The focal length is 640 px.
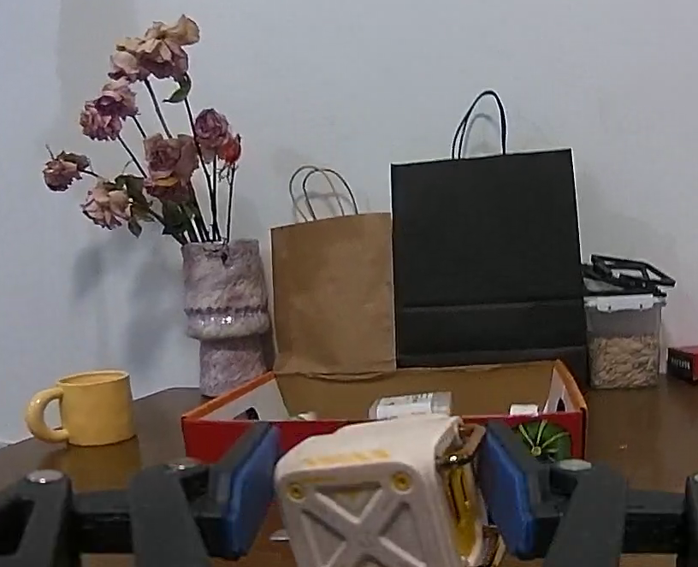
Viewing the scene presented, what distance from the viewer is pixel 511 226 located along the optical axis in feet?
2.667

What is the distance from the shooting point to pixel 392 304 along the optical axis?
89.8 centimetres

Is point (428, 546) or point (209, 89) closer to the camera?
point (428, 546)

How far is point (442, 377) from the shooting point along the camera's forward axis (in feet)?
2.262

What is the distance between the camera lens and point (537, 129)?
0.901 metres

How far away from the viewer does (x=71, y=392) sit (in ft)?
2.269

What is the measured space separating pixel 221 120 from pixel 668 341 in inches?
28.34

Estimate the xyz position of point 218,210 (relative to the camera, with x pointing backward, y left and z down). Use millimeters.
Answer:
(-1047, 218, -121)

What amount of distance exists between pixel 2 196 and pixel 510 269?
106.7cm

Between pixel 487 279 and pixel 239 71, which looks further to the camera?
pixel 239 71

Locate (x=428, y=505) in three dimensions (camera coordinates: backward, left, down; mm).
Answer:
(-118, -15, 43)

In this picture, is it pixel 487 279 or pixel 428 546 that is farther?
pixel 487 279

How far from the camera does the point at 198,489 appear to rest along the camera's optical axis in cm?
10.4

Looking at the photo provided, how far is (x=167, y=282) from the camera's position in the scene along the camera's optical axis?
110.8 cm

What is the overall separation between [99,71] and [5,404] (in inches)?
29.36

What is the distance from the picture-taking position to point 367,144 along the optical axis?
981 millimetres

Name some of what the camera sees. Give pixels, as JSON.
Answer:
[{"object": "red cardboard box", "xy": [224, 422]}]

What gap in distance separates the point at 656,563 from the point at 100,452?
1.918 ft
